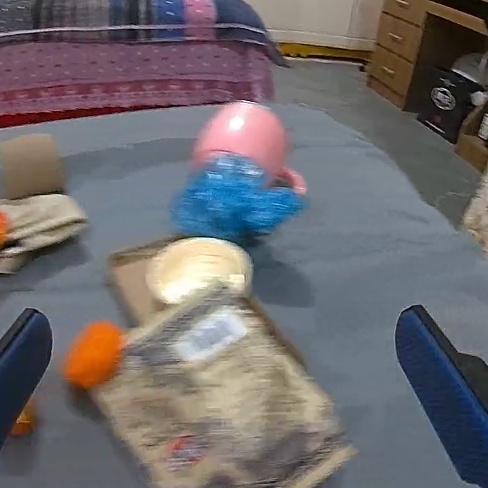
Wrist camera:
### A person stands in front of the camera, facing it. Which of their hands, left or right, is nearer to the cardboard tube?
right

### When the pink mug and the cardboard tube are slid together sideways, which edge of the pink mug makes contact, left or right?
left

